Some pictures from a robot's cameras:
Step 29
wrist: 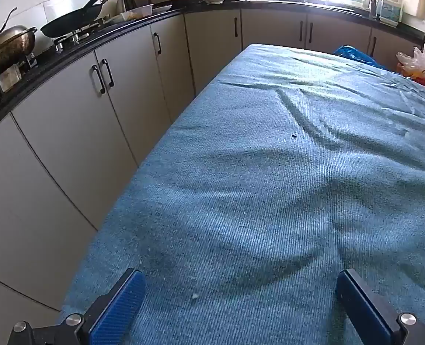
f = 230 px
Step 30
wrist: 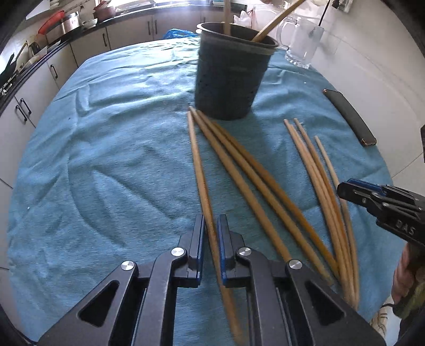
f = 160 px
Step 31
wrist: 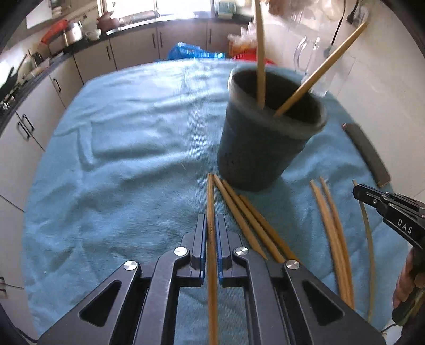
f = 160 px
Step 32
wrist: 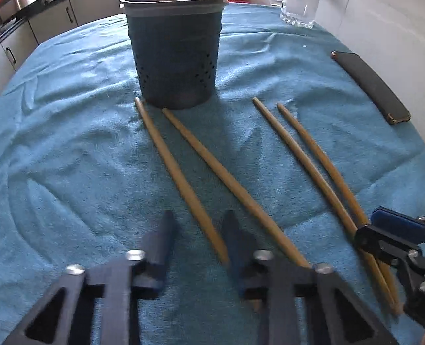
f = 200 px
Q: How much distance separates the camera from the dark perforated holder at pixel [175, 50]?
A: 12.3 cm
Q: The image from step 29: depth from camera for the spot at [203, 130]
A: 19.9 cm
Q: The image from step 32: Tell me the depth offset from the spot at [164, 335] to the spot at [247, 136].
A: 7.3 cm
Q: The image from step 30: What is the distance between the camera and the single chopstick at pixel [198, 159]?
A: 15.4 cm
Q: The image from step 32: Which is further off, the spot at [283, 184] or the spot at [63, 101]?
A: The spot at [63, 101]
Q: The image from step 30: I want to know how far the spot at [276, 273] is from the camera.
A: 6.2 cm
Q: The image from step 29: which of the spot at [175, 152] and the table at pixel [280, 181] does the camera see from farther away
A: The spot at [175, 152]
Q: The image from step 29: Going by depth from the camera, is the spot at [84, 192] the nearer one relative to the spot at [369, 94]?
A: No
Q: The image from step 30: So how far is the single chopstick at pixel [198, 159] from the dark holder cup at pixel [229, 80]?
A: 8.3 cm
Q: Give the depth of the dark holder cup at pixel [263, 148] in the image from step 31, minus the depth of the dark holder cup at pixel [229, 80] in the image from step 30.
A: -2.2 cm
